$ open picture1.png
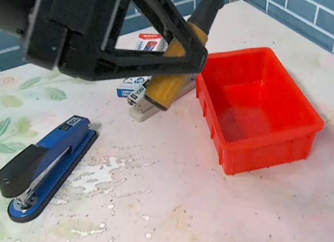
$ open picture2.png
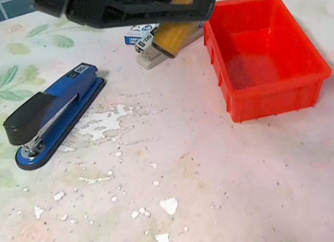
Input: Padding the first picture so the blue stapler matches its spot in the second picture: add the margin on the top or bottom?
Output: bottom
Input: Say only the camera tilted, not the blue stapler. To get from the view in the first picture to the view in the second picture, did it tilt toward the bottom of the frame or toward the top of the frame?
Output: toward the bottom of the frame
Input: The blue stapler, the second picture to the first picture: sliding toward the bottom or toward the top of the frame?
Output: toward the bottom
